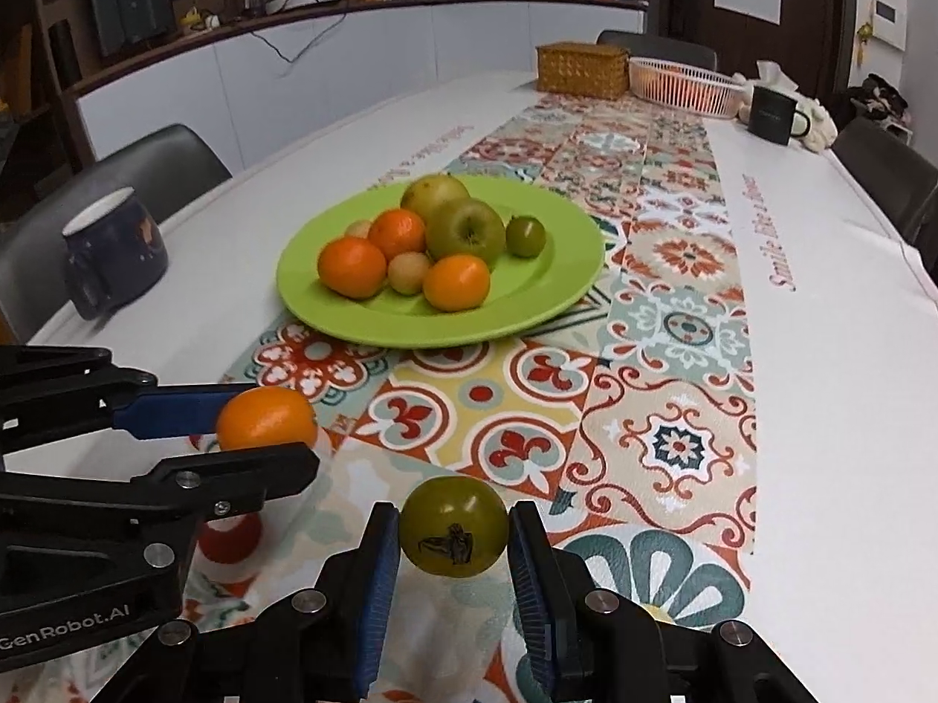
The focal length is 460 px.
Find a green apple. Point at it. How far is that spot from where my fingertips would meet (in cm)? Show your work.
Where the fingertips would meet: pixel (457, 518), depth ≈ 12.9 cm
Green apple: pixel (469, 227), depth ≈ 25.8 cm
Forward = object depth - fingertip depth = 25.8 - 12.9 = 12.9 cm
Right of the fingertips ≈ 0.8 cm
Down from the fingertips ≈ -13.3 cm
Total distance = √(forward² + right² + down²) = √(12.9² + 0.8² + (-13.3)²) = 18.5 cm
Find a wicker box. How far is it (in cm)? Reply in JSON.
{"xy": [568, 66], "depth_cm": 67.4}
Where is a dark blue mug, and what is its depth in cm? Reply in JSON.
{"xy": [114, 241], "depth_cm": 28.5}
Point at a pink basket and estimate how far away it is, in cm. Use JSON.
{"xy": [667, 83], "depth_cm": 63.7}
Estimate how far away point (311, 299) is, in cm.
26.3
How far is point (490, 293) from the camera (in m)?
0.273
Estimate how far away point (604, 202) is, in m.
0.367
